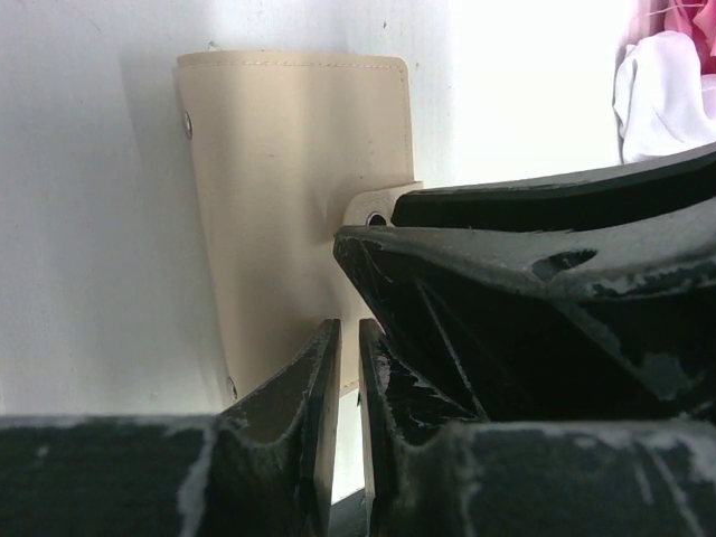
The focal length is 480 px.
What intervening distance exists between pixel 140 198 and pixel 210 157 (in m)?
0.021

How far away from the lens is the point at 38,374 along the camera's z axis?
0.107 m

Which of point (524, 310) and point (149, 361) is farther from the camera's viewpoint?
point (149, 361)

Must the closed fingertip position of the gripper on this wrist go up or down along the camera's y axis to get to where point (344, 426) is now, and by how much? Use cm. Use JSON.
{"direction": "down", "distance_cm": 3.9}

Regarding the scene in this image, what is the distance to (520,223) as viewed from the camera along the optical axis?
4.44 inches

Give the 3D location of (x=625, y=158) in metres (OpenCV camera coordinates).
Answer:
(0.183, -0.075, 0.330)

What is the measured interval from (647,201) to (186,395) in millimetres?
119

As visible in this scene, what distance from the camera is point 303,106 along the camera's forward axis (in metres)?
0.129

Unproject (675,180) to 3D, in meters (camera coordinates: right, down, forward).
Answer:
(0.057, -0.016, 0.087)

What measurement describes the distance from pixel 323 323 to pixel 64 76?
0.286 ft

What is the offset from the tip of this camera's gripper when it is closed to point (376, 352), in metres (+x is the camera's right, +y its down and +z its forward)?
(0.008, 0.001, -0.037)

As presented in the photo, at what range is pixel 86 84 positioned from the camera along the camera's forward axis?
0.109 metres

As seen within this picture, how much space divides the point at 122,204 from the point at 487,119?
16.3 cm

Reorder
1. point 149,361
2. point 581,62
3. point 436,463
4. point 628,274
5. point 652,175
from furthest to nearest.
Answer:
point 581,62 > point 149,361 > point 652,175 > point 628,274 > point 436,463

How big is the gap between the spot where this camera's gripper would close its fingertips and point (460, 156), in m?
0.101

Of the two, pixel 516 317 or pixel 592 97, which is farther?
pixel 592 97

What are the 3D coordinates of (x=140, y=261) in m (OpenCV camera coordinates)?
(-0.055, -0.002, 0.120)

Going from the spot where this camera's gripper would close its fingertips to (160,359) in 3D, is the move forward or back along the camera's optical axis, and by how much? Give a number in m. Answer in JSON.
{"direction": "back", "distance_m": 0.023}

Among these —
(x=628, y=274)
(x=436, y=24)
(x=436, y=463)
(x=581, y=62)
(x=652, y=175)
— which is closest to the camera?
(x=436, y=463)

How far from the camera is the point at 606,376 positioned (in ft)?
0.219

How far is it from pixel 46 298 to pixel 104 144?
0.123 feet

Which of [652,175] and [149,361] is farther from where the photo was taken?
[149,361]

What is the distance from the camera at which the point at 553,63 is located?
0.844 feet

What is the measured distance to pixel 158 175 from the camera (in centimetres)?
12.2

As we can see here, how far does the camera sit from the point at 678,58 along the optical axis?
0.981 ft

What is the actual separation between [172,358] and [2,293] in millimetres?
42

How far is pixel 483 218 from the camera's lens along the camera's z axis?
0.393ft
